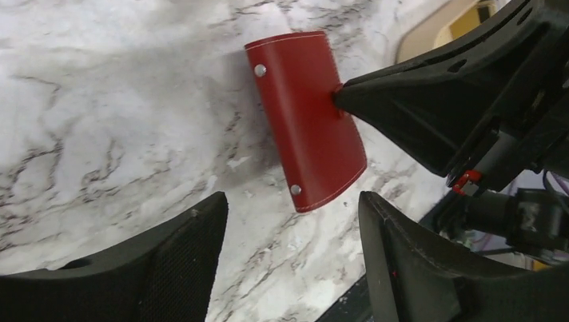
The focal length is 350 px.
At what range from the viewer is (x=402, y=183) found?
394mm

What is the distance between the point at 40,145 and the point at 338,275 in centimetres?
26.5

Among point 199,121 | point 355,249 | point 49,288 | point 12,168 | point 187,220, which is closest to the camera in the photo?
point 49,288

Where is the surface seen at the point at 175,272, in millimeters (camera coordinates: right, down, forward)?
(-28, 29, 93)

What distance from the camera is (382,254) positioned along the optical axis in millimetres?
104

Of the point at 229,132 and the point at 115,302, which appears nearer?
the point at 115,302

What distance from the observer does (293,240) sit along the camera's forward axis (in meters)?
0.291

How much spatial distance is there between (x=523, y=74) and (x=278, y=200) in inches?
7.30

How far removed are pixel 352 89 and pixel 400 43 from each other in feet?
0.615

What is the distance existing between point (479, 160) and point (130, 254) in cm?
15.7

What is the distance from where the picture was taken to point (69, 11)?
0.560ft

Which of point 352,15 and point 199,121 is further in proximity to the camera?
point 352,15

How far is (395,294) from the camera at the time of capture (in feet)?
0.298

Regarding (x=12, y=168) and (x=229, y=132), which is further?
(x=229, y=132)

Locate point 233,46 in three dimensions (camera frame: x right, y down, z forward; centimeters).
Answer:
(-3.3, -7.5, 22.9)

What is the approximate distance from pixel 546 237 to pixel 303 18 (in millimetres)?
390

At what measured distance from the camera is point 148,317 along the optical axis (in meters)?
0.077

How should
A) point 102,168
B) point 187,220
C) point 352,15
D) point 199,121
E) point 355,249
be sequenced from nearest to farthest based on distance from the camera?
point 187,220, point 102,168, point 199,121, point 352,15, point 355,249

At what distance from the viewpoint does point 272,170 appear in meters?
0.265

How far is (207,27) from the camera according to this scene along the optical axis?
21.6 centimetres

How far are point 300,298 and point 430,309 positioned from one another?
0.850 ft

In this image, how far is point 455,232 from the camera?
0.498 m

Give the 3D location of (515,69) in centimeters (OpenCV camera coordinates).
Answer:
(9.8, -3.9, 13.9)
